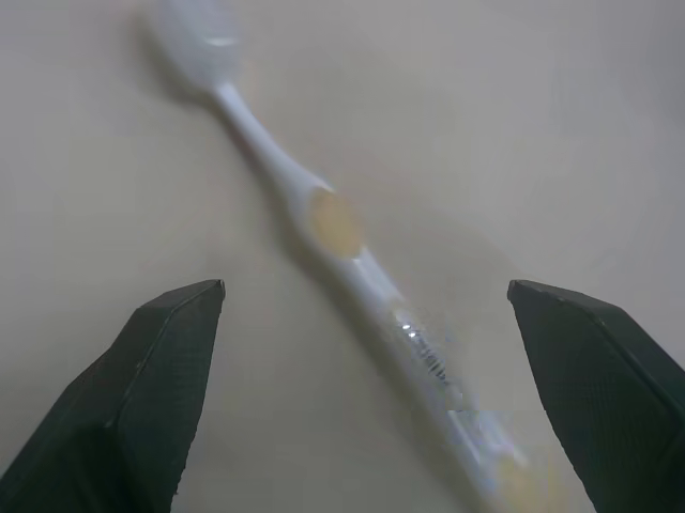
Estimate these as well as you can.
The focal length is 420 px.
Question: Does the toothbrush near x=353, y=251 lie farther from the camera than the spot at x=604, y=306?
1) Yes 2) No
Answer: 1) Yes

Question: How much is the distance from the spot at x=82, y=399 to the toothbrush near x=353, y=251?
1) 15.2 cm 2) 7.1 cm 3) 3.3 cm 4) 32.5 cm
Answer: 2) 7.1 cm

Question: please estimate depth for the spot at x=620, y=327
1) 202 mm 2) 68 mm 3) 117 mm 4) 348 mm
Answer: 2) 68 mm

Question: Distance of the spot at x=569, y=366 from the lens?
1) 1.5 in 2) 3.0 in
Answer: 2) 3.0 in

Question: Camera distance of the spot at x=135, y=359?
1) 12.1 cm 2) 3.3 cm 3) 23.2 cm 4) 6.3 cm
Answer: 4) 6.3 cm

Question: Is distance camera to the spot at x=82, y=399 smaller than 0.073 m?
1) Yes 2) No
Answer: 1) Yes

